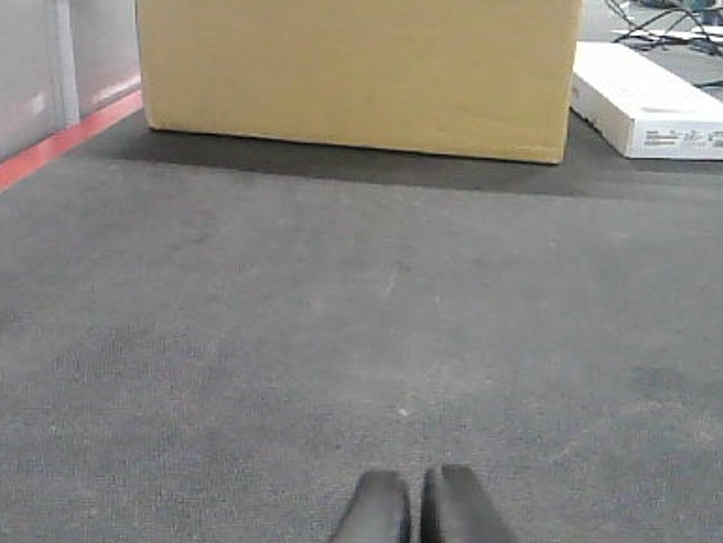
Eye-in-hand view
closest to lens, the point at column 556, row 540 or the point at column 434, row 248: the point at column 556, row 540
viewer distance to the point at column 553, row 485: 42.7cm
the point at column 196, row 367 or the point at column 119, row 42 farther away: the point at column 119, row 42
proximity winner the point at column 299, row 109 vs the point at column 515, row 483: the point at column 515, row 483
